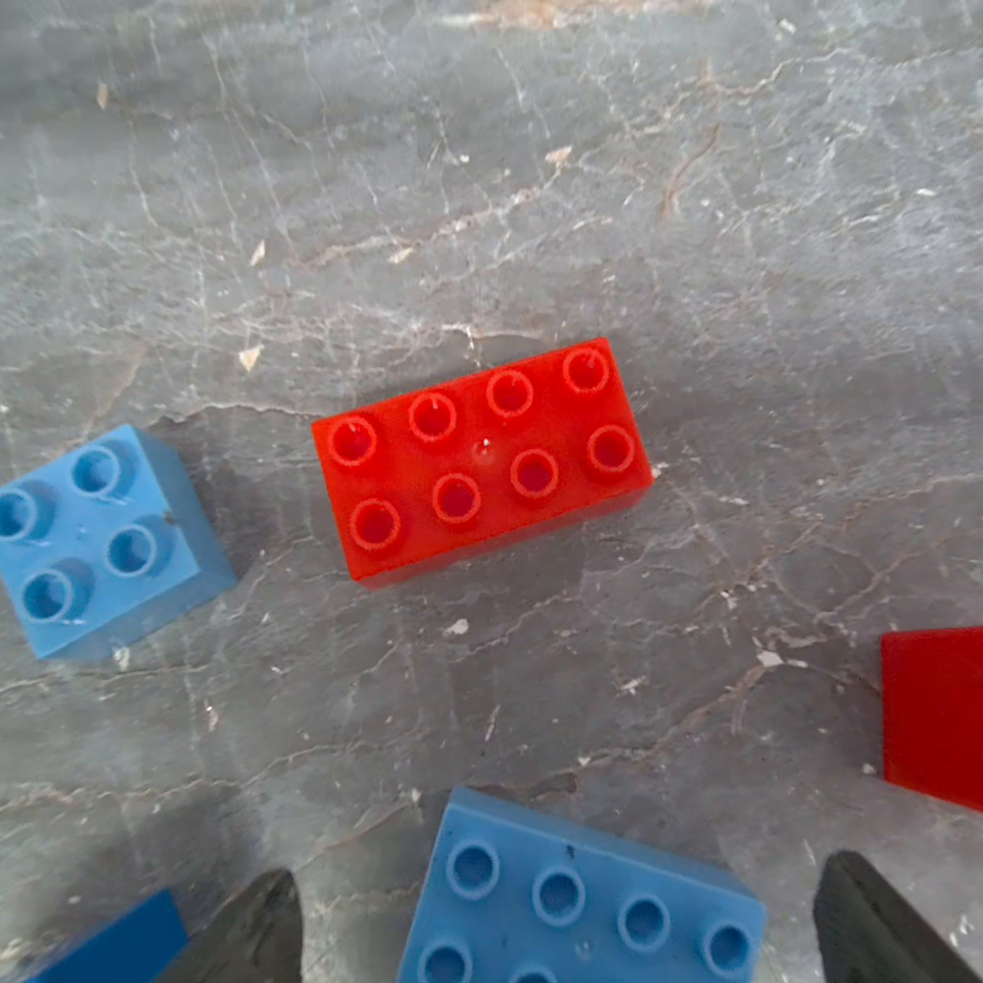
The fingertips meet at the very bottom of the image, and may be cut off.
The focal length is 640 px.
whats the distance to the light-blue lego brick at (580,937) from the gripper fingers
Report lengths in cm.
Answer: Approximately 3 centimetres.
